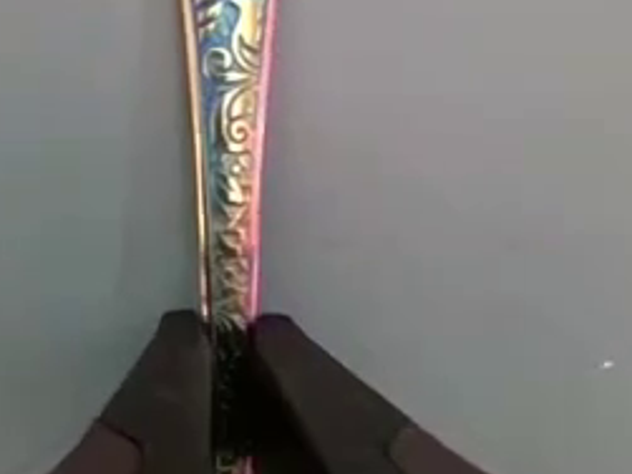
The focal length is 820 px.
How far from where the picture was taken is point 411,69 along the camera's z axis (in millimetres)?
105

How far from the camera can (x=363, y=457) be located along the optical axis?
70 mm

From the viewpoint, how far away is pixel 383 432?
0.07m

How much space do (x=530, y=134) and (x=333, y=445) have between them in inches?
2.17

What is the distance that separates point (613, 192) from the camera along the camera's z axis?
11.5cm

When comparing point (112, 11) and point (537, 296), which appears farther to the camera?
point (537, 296)

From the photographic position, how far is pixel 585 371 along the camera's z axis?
0.12 m

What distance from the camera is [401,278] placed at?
11.0cm

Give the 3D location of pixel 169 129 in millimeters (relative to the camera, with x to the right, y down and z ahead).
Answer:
(-18, -13, 98)

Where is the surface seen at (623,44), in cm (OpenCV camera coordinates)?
(3.8, -2.4, 11.2)

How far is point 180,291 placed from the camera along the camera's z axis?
10.2 cm

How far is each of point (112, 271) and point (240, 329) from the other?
0.02m

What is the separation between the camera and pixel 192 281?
0.10 meters

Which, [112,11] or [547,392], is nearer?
[112,11]

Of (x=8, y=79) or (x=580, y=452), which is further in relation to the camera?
(x=580, y=452)

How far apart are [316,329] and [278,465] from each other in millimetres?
26

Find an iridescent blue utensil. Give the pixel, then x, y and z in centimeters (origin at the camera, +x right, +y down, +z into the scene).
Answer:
(225, 74), at (-1.1, -1.9, 9.6)
